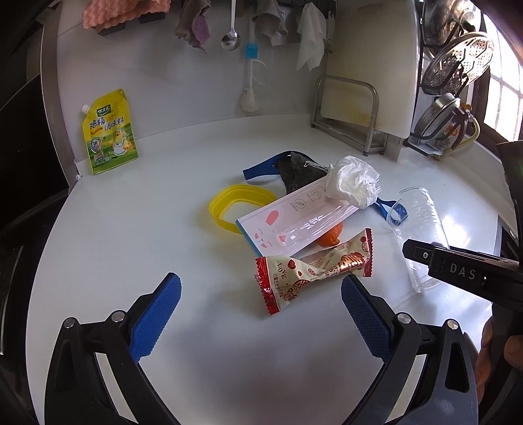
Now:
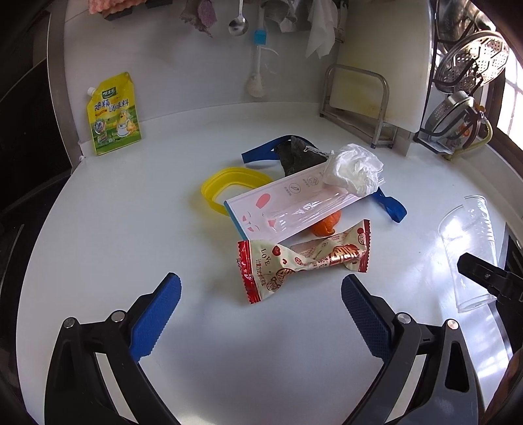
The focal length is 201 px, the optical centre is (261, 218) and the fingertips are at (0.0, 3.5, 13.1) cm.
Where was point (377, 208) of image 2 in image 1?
[376, 216]
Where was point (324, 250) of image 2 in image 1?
[332, 260]
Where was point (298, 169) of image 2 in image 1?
[300, 184]
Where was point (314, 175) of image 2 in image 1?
[317, 189]
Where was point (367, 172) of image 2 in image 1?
[367, 184]
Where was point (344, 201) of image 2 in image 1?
[345, 212]
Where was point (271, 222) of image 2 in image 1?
[282, 237]
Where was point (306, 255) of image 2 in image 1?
[316, 265]
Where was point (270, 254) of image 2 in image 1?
[286, 267]
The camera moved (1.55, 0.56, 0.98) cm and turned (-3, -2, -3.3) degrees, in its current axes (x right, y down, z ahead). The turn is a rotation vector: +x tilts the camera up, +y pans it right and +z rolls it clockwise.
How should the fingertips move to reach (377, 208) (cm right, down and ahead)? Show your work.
Same point in image 1: (376, 216)
Lens distortion: too large to triangulate
Depth by eye: about 22.9 cm
Right of the camera: about 15.1 cm
Down from the camera: about -1.4 cm
Offset = (right, down, depth) - fingertips = (15.1, -1.4, 22.9) - (0.0, 3.5, 13.1) = (15.1, -4.9, 9.8) cm
Is that point where the fingertips would close? no
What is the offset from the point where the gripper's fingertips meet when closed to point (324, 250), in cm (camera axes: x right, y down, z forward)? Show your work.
Same point in image 1: (332, 260)
Lens distortion: too large to triangulate
Depth by eye: about 15.0 cm
Right of the camera: about 4.9 cm
Down from the camera: about 2.5 cm
Offset = (right, down, depth) - fingertips = (4.9, 2.5, 15.0) - (0.0, 3.5, 13.1) = (4.9, -1.0, 1.9) cm
Is that point where the fingertips would close? no
